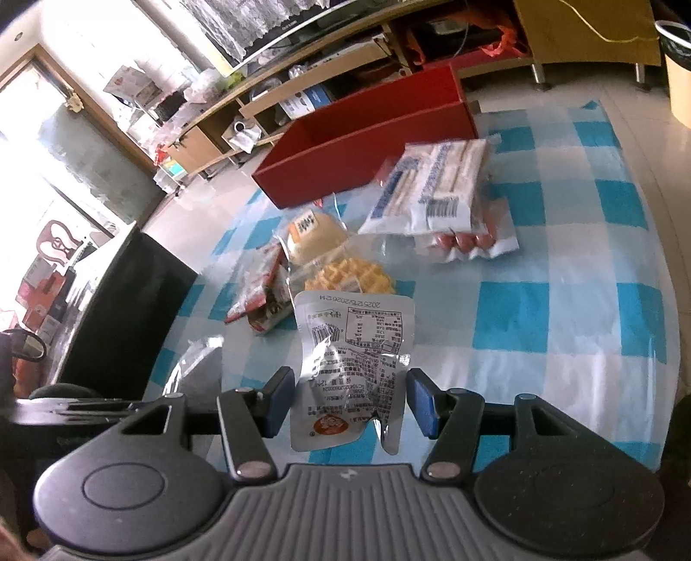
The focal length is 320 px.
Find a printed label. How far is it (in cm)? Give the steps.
Position in the image: (354, 345)
Opposite edges: (349, 442), (354, 292)
Apparent span = √((354 - 349)² + (442 - 292)²) = 150 px
Actual span ≈ 6.8 cm
Depth = focal length · actual span / apparent span = 320 · 6.8 / 150 = 14.5 cm
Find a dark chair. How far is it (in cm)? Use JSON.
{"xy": [125, 298], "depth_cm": 42.0}
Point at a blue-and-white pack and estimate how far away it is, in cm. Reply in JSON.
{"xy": [432, 188], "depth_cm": 23.1}
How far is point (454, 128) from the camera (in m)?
0.283
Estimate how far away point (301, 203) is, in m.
0.420
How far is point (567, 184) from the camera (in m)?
0.228
